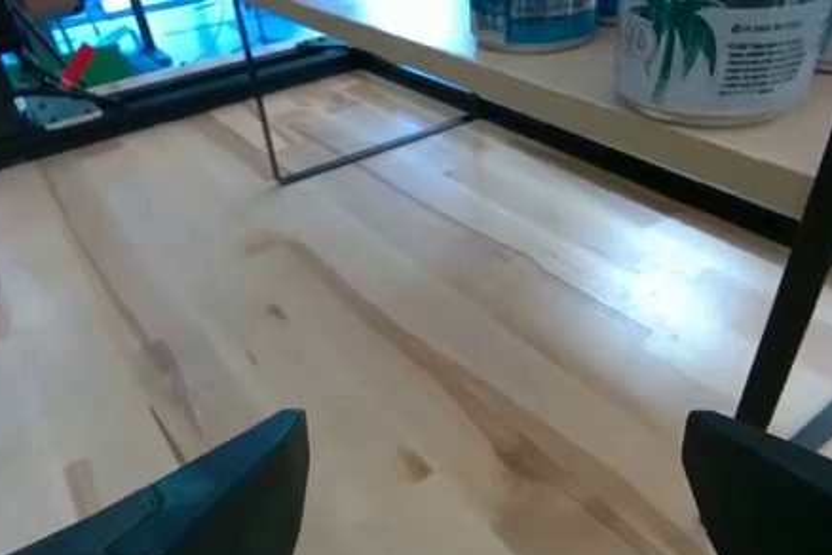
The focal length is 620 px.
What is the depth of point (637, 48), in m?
0.17
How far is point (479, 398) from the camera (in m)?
0.30
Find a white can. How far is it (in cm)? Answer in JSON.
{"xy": [717, 56], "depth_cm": 16.0}
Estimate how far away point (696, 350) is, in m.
0.32
